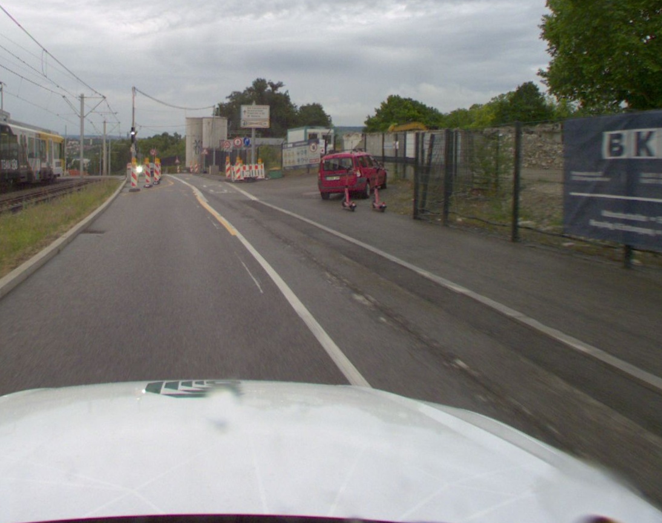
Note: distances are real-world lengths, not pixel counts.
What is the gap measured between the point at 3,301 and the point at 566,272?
279 inches

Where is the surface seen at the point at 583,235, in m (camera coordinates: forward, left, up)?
(9.82, -3.52, 0.46)

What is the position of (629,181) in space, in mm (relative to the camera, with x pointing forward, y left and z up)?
(8874, -3770, 1113)

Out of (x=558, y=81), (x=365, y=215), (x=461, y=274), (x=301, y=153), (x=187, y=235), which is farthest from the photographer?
(x=558, y=81)

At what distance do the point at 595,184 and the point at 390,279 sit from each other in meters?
3.51

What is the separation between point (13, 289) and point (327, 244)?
235 inches

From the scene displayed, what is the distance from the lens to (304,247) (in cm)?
1059

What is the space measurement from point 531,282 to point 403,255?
2.24 metres

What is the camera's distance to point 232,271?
8.18 metres

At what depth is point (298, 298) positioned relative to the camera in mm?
6879

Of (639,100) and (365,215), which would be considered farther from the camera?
(639,100)

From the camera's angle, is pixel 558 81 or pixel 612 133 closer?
pixel 612 133

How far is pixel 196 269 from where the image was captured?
8.43m

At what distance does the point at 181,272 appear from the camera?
793 centimetres

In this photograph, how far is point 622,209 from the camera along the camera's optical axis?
9071mm

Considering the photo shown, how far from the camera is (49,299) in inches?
246

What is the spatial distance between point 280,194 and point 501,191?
9.22 meters

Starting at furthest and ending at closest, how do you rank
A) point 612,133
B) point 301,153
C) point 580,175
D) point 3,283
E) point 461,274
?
point 301,153 → point 580,175 → point 612,133 → point 461,274 → point 3,283

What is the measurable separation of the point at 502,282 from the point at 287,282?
2504mm

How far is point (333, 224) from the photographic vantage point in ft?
45.2

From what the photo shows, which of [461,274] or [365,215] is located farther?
[365,215]

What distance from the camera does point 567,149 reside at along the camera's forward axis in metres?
9.97

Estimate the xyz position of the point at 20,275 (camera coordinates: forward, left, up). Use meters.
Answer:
(6.84, 3.88, -0.25)
